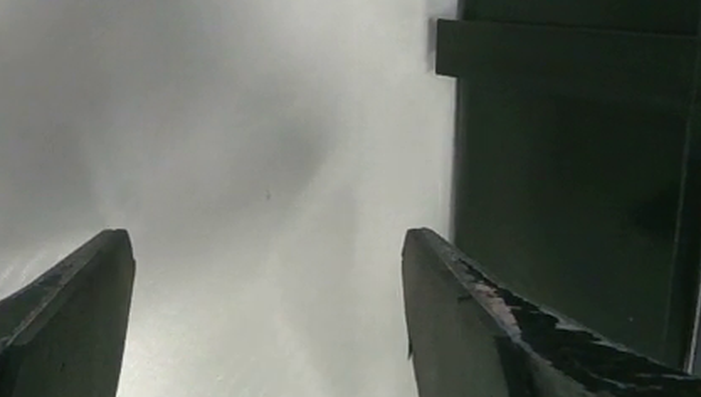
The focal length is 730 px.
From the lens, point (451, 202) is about 20.1 centimeters away.
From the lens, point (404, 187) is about 19.6 centimeters away.
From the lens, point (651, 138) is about 14.1 centimeters away.
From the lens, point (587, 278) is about 16.2 centimeters away.
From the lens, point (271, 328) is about 18.5 centimeters away.
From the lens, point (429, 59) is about 19.0 centimeters away.
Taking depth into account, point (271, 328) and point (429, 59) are 8.0 centimeters apart.
